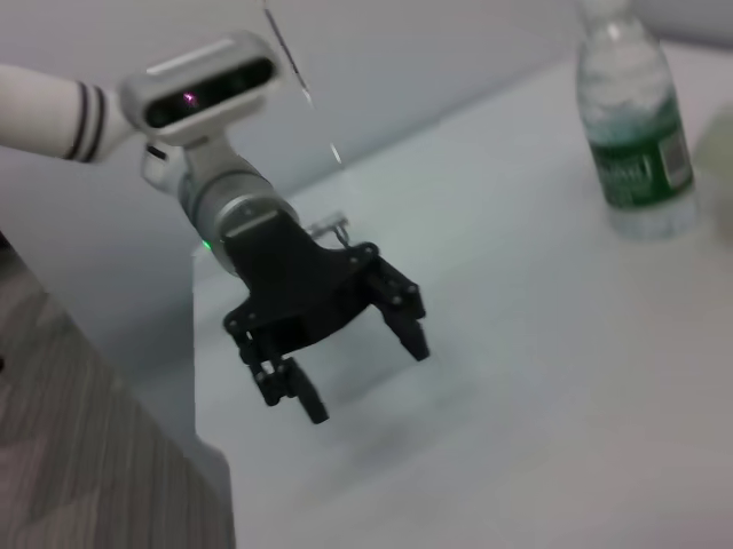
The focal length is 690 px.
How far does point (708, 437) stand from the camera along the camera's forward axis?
13.30 inches

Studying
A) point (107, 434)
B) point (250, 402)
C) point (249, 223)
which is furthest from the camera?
point (107, 434)

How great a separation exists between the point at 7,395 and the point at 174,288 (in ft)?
5.76

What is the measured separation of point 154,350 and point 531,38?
0.63 meters

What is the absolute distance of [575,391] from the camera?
1.304ft

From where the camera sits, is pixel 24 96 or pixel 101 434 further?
pixel 101 434

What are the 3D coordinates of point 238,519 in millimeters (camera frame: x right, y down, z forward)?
(-83, 149, 427)

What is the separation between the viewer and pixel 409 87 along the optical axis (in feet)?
2.83

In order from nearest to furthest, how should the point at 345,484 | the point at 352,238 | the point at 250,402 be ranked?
the point at 345,484 → the point at 250,402 → the point at 352,238

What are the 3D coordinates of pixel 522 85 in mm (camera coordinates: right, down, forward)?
(184, -237, 863)

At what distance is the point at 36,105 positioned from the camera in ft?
1.38

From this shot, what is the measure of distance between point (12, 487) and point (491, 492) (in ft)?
5.87

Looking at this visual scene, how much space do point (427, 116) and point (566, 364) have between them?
533 millimetres

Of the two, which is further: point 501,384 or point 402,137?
point 402,137

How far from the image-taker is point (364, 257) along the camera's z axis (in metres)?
0.34

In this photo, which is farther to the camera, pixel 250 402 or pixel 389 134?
pixel 389 134

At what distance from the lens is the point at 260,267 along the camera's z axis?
13.20 inches

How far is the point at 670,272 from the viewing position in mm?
449

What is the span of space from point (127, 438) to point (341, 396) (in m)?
1.46

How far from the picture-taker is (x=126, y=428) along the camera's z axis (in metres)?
1.82

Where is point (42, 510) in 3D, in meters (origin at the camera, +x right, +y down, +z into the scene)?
(-0.780, 0.553, 1.648)

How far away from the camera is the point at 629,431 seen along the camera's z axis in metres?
0.36

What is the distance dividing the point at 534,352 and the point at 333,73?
0.51 meters
